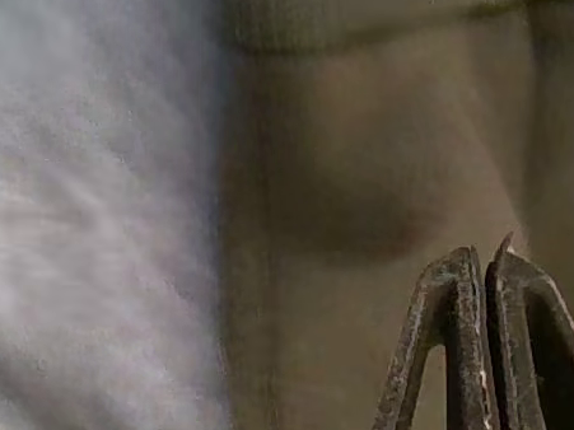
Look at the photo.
1. Compute the depth of the surface at (1, 79) in camera coordinates.
13.7 cm
2. Along the viewing direction, how far away is the surface at (51, 369)?
14.5 cm
3. Check whether the distance from the camera to the surface at (111, 0) is below 8 cm. Yes or no?
No
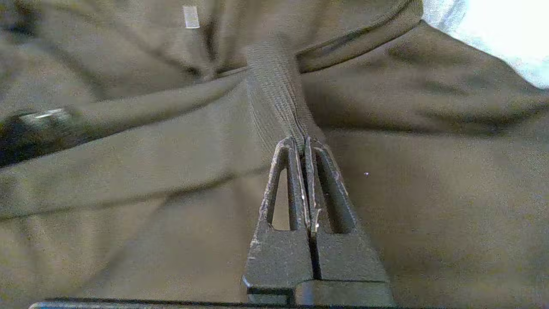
4. Compute the depth of the surface at (368, 74) in camera coordinates.
17.0 cm
5. Along the viewing direction, how far away is the surface at (426, 67)?
16.4 cm
6. Check whether the distance from the camera to the surface at (426, 77) is below 6.6 cm. Yes or no?
No
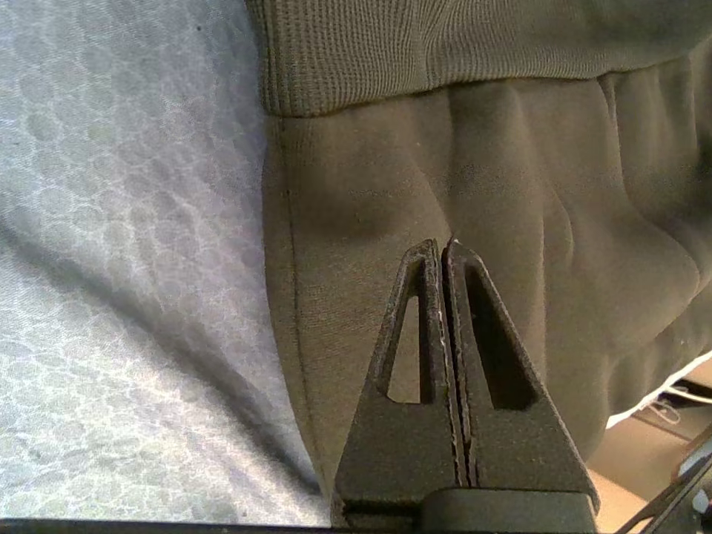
7. Compute the depth of the ribbed hem at pixel (440, 52) in camera coordinates.
14.8 cm
8. Along the viewing direction, how far away is the surface at (485, 473)?
7.0 cm
9. Check whether the distance from the camera to the surface at (184, 403) is below 7 cm. Yes or no?
No
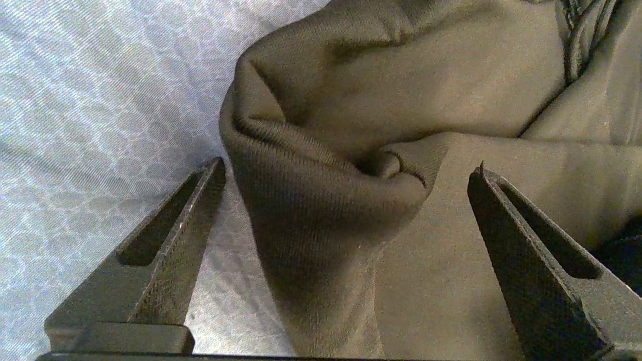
10. Compute the depth of the surface at (266, 18) in camera coordinates.
12.7 cm
11. Along the viewing direction, how far away is the surface at (355, 134)?
13.7 cm
12. Check whether the distance from the camera to the surface at (222, 36) is below 20 cm. Yes or no?
Yes
